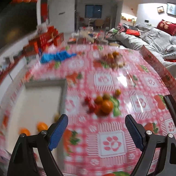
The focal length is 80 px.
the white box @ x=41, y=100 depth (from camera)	0.27 meters
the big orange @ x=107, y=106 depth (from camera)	0.22 meters
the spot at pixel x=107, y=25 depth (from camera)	3.83 meters
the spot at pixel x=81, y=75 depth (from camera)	0.36 meters
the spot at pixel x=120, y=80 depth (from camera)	0.34 meters
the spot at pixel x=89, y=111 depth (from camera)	0.25 meters
